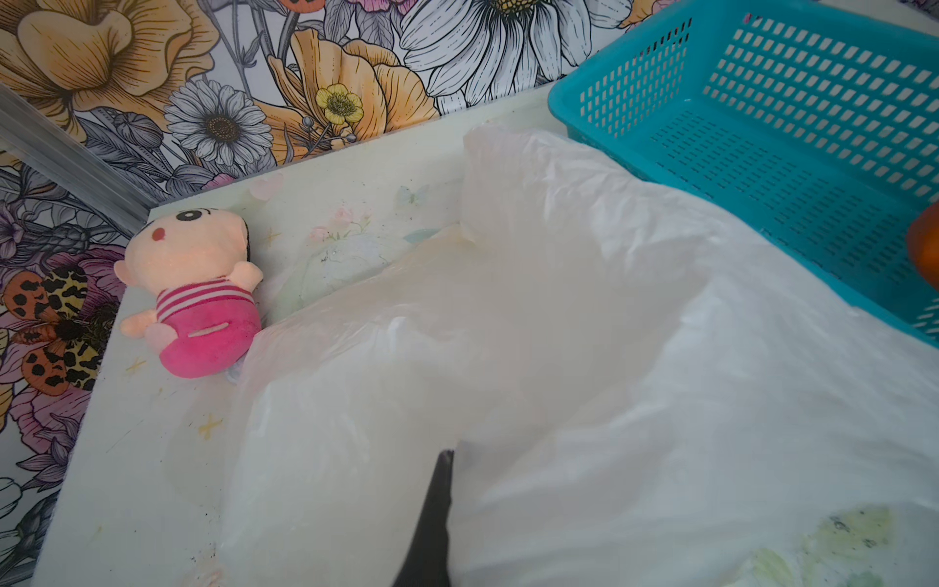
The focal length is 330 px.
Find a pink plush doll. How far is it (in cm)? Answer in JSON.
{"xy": [187, 253], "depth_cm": 32.9}
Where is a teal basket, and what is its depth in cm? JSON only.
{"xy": [764, 104], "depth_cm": 37.5}
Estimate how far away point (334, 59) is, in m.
0.426
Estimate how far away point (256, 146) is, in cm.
49.4
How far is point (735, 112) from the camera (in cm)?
39.7
